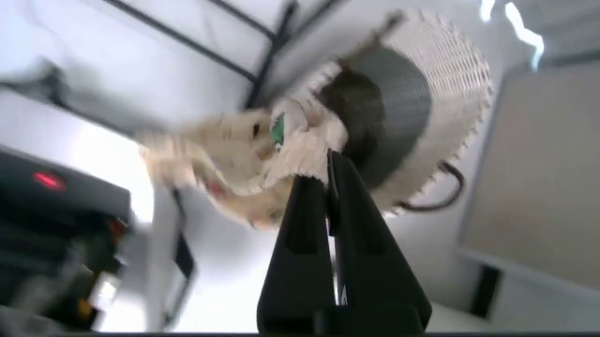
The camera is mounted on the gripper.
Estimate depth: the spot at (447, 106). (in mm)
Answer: 723
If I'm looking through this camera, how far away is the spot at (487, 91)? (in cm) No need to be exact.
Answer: 64
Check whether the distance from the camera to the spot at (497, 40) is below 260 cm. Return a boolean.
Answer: true
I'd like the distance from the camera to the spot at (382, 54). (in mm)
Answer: 708
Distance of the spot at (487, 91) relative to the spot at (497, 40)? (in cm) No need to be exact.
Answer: 82
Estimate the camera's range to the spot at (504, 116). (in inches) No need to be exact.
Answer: 49
